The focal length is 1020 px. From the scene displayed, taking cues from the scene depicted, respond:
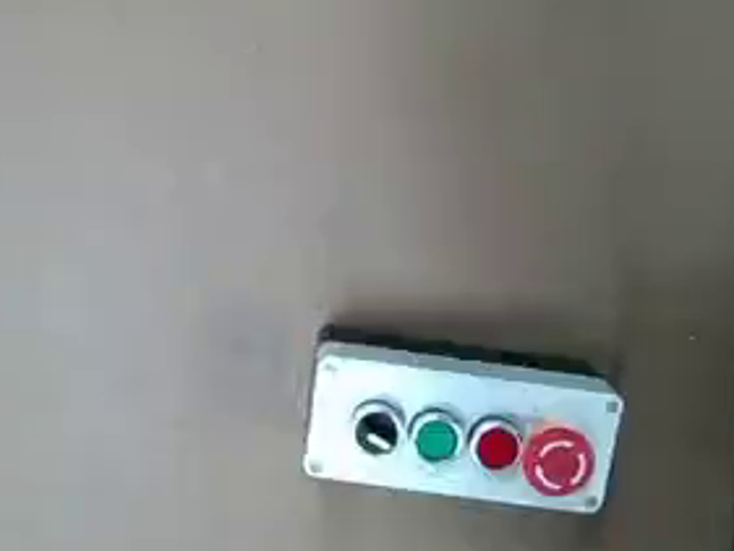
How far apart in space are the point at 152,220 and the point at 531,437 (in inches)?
9.94

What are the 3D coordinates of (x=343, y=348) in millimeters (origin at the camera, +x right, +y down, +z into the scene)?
(-14, 41, 570)

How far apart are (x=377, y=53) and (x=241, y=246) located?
14.0 cm

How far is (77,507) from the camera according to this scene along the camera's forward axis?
0.635 m

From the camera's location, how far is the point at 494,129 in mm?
604

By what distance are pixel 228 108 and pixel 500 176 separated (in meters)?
0.166

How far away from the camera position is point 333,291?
2.027 ft

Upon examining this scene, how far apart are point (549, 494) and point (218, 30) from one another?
1.054ft

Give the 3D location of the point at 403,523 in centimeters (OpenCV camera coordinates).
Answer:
(2.2, 15.8, 65.1)

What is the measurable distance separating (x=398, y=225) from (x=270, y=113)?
4.00 inches

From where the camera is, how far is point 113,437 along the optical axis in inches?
24.69

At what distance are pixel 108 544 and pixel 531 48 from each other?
0.404 m

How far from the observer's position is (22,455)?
625mm

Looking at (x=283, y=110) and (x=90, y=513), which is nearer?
(x=283, y=110)

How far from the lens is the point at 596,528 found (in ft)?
2.165

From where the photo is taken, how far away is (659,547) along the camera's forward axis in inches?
26.18

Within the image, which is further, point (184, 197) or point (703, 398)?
point (703, 398)

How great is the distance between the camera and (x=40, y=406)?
620 mm

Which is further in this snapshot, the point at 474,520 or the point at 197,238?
the point at 474,520

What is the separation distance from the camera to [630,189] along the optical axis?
617mm

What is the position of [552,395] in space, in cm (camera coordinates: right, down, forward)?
(10.1, 6.6, 57.0)
